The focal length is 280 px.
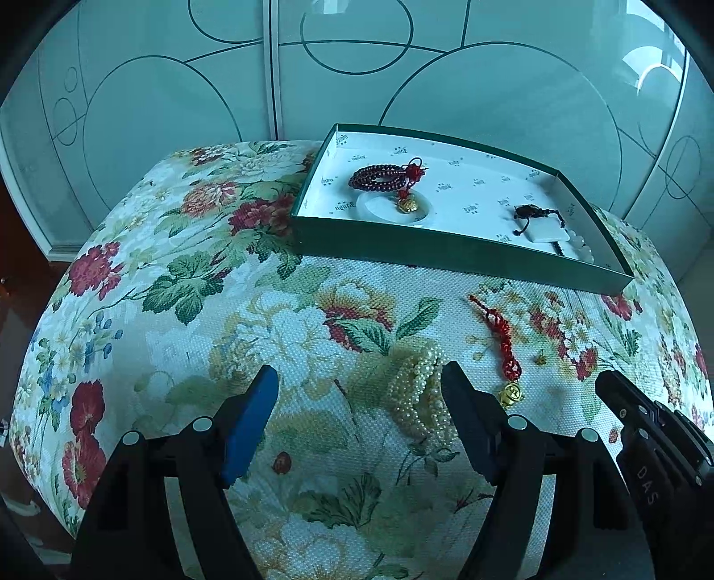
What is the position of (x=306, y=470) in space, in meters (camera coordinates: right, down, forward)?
(-0.027, 0.086, 0.116)

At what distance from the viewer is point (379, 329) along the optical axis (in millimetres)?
167

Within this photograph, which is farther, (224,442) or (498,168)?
(498,168)

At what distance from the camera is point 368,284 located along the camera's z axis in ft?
0.618

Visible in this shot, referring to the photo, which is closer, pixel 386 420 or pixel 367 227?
pixel 386 420

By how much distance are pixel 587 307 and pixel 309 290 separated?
0.246 meters

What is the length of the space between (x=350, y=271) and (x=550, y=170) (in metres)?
0.349

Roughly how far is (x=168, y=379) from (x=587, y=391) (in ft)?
0.950

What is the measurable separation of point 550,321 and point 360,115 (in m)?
0.365

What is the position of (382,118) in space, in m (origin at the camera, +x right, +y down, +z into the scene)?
(0.033, -0.268, 0.343)

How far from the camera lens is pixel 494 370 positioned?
0.154m

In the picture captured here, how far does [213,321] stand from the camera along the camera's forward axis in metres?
0.163

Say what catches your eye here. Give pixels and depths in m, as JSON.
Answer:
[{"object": "gold pendant", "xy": [511, 394], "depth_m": 0.138}]

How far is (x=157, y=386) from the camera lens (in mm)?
131

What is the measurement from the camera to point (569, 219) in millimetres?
276

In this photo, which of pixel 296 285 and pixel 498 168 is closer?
pixel 296 285

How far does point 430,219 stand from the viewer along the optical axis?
0.226 metres

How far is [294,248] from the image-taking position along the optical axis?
0.205 metres
